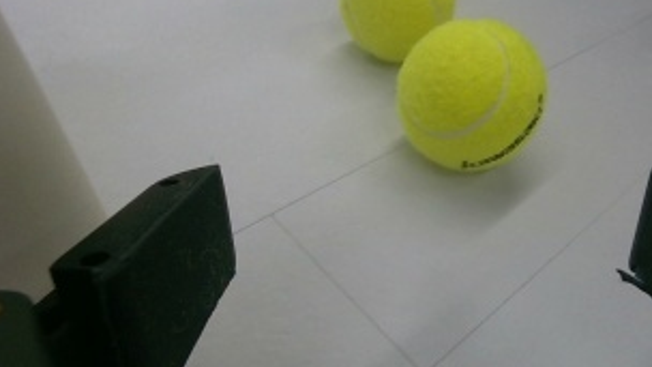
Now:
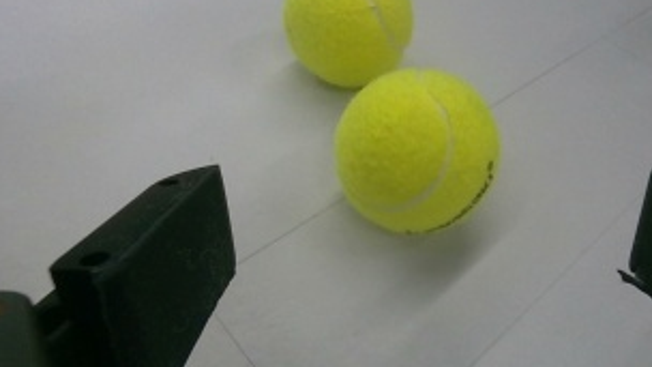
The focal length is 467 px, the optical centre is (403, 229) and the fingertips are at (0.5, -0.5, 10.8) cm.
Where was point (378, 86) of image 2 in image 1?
[439, 31]
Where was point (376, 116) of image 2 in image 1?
[441, 51]
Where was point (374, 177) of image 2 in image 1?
[439, 103]
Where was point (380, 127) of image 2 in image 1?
[446, 58]
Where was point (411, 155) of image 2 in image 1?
[474, 81]
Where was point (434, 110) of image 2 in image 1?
[493, 43]
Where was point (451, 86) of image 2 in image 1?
[505, 27]
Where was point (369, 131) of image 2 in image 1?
[436, 63]
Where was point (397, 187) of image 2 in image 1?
[460, 111]
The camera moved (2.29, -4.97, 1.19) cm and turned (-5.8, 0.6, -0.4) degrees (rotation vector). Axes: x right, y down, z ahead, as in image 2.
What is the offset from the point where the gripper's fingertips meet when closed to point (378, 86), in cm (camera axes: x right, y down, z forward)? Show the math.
Match in image 1: (439, 31)
Lens distortion: small
Corrected for the turn = (439, 31) rotated by (5.8, -0.6, 0.4) degrees = (437, -27)
Disparity in y = -27 - 86 = -113 px
Pixels from centre = -27 - 229 = -256 px
Depth = (focal length × move down - pixels from centre × move ahead) / disparity = (467 × (-4.97) - (-256) × 1.19) / (-113) = (-2320.99 - (-304.64)) / (-113) = -2016.35 / (-113) = 17.8 cm
Right of the camera = (x - centre x) × depth / focal length = (378 - 403) × 17.8 / 467 = -1.0 cm
Down from the camera = (y - centre y) × depth / focal length = (86 - 229) × 17.8 / 467 = -5.5 cm
Offset = (right, down, depth) - fingertips = (-1.0, -5.5, 17.8) - (0.5, -0.5, 10.8) = (-1.5, -5.0, 7.0) cm
Would closing now pinch that exact spot? no
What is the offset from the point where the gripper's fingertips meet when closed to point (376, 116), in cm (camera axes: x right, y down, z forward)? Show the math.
Match in image 1: (441, 51)
Lens distortion: small
Corrected for the turn = (441, 51) rotated by (5.8, -0.6, 0.4) degrees = (439, -5)
Disparity in y = -5 - 116 = -121 px
Pixels from centre = -5 - 229 = -234 px
Depth = (focal length × move down - pixels from centre × move ahead) / disparity = (467 × (-4.97) - (-234) × 1.19) / (-121) = (-2320.99 - (-278.46)) / (-121) = -2042.53 / (-121) = 16.9 cm
Right of the camera = (x - centre x) × depth / focal length = (376 - 403) × 16.9 / 467 = -1.0 cm
Down from the camera = (y - centre y) × depth / focal length = (116 - 229) × 16.9 / 467 = -4.1 cm
Offset = (right, down, depth) - fingertips = (-1.0, -4.1, 16.9) - (0.5, -0.5, 10.8) = (-1.5, -3.6, 6.1) cm
Would closing now pinch that exact spot? no
